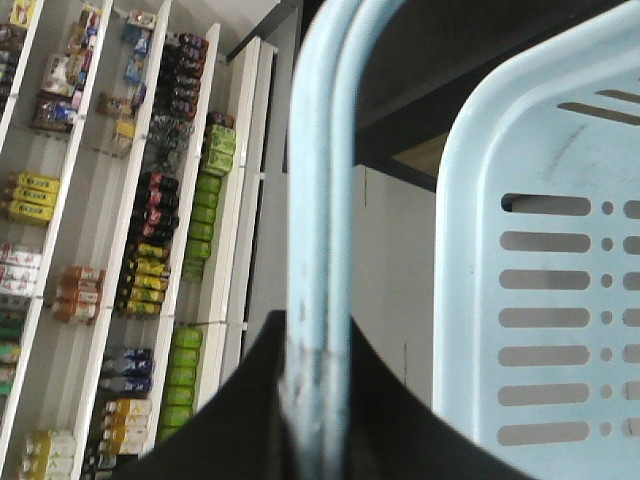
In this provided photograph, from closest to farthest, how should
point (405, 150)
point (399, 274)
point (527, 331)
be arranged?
point (527, 331), point (405, 150), point (399, 274)

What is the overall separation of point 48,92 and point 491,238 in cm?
291.7

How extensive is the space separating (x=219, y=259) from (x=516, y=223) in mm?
2633

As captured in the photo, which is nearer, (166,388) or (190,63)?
(166,388)

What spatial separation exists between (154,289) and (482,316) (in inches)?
99.50

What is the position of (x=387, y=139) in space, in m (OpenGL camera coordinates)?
(0.155, 0.159, -0.980)

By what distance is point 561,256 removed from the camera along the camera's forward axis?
0.229m

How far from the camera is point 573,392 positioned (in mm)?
224

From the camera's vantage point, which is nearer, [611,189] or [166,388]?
[611,189]

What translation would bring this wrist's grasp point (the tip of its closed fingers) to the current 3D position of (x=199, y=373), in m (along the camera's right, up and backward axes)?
(-0.580, -0.786, -2.510)

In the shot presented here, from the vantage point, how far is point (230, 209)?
9.233 feet

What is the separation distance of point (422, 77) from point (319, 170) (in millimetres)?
897

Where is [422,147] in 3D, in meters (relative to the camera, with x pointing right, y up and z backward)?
(0.264, 0.167, -1.151)

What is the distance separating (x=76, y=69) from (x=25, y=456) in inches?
74.82

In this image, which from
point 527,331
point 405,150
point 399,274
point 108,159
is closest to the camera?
point 527,331

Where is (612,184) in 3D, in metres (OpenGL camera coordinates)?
(0.143, 0.017, -0.236)

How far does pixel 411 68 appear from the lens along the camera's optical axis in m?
0.962

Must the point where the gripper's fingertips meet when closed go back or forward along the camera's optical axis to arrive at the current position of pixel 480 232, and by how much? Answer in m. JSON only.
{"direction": "forward", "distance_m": 0.097}

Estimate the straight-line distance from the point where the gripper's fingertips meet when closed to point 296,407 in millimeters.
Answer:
35

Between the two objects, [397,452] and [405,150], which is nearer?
[397,452]

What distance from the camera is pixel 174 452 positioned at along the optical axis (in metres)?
0.063

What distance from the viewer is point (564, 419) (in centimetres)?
22.2

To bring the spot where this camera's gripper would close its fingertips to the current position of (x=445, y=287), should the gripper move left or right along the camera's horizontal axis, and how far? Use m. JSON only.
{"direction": "right", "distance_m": 0.058}

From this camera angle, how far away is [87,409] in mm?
2229

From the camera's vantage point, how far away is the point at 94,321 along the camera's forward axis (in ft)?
8.125

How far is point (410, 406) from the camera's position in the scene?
7.7 cm

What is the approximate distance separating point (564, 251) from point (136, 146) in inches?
105.01
